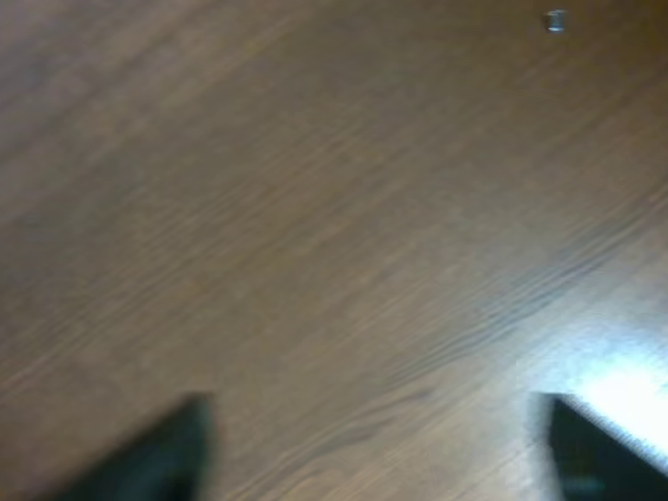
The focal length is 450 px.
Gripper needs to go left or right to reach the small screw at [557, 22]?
right

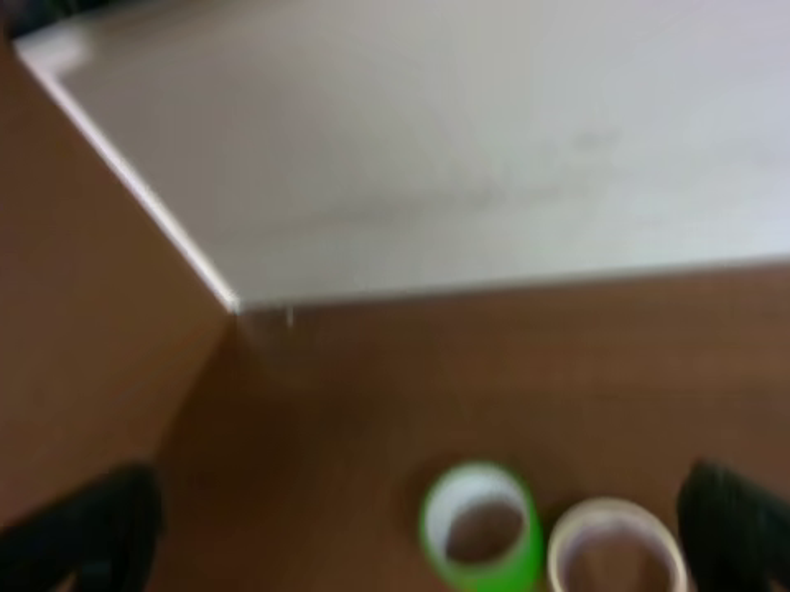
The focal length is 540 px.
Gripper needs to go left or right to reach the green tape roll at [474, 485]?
right

